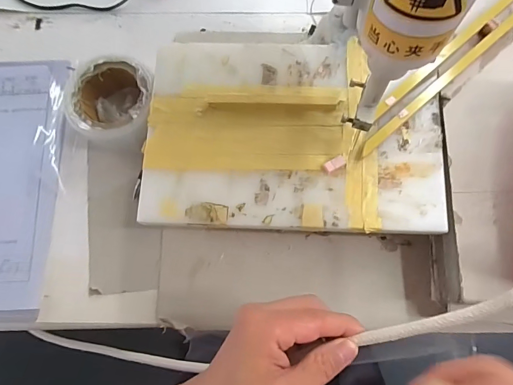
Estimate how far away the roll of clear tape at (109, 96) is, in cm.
42.2
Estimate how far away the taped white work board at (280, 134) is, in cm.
36.6
